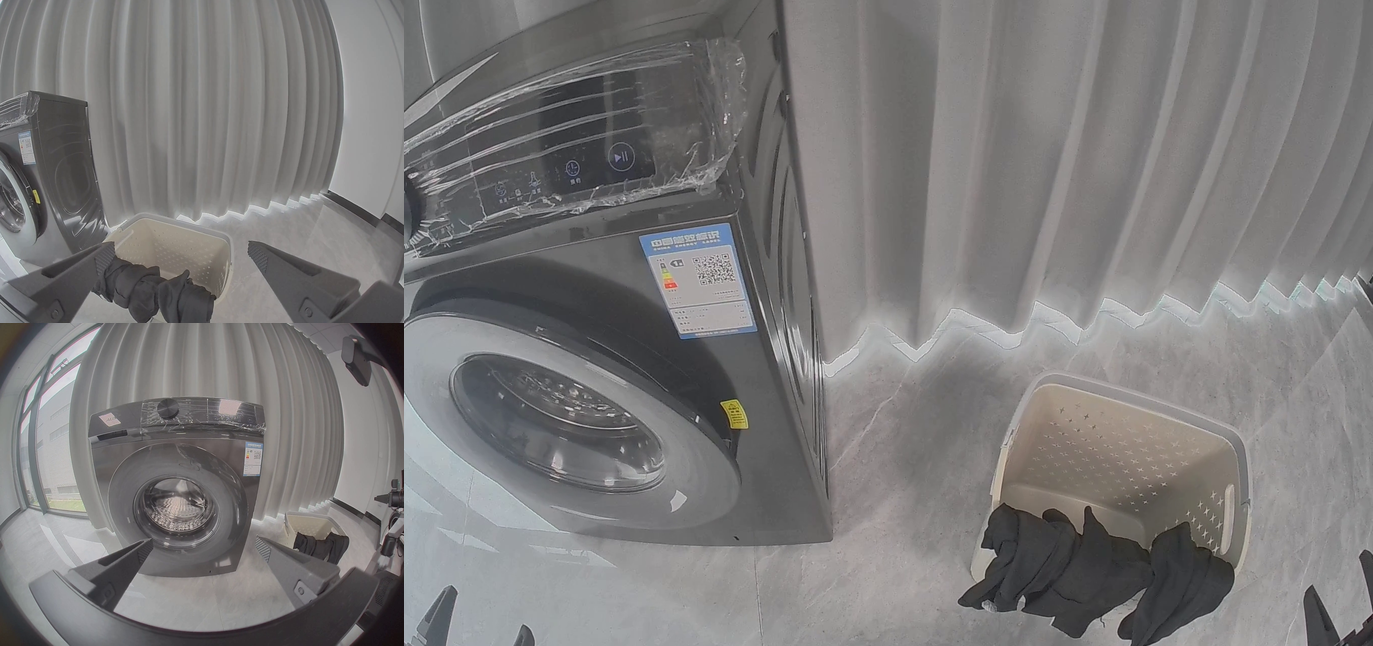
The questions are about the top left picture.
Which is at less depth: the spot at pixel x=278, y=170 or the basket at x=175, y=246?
The basket at x=175, y=246.
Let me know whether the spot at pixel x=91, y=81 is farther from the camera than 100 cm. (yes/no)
No.
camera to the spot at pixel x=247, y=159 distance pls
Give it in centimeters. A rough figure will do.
99 cm.
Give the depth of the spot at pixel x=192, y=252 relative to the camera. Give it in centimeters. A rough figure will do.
50 cm.
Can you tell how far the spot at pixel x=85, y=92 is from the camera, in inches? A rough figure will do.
24 in.
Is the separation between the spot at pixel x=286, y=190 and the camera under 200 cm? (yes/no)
Yes.
